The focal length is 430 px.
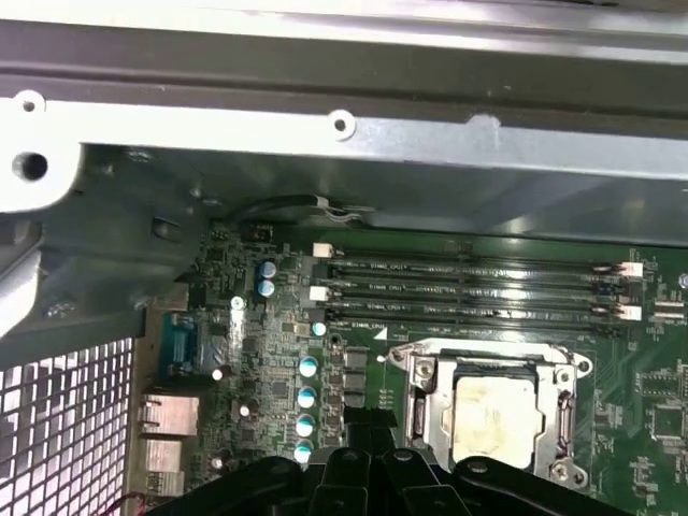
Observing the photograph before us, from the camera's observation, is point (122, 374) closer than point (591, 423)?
Yes

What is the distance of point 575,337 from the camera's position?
0.717 feet

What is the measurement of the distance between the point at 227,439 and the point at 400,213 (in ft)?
0.47

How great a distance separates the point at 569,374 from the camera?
0.21 metres

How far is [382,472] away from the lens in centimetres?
10.9

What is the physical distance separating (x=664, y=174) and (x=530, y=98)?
0.03 m

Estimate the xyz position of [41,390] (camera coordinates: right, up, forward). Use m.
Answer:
(-0.089, -0.037, 0.125)

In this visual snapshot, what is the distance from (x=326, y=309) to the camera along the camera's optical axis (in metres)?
0.20

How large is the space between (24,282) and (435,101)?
0.08m

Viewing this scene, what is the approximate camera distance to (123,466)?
0.18 meters

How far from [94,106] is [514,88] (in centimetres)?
6.8

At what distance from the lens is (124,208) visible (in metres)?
0.11

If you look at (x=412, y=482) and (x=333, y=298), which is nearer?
(x=412, y=482)

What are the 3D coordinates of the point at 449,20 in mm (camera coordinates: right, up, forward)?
(63, 142, 246)

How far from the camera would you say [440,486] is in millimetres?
95

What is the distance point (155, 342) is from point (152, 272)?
0.223 ft

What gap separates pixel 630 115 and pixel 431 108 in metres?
0.03

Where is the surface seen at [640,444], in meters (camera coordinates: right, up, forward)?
(0.154, -0.093, 0.217)

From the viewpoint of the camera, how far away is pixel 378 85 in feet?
0.22

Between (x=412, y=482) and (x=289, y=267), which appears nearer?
(x=412, y=482)

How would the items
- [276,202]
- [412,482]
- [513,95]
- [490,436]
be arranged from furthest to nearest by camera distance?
[490,436], [276,202], [412,482], [513,95]

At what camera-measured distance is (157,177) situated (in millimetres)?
124

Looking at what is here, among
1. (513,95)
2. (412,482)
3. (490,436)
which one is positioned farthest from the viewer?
(490,436)
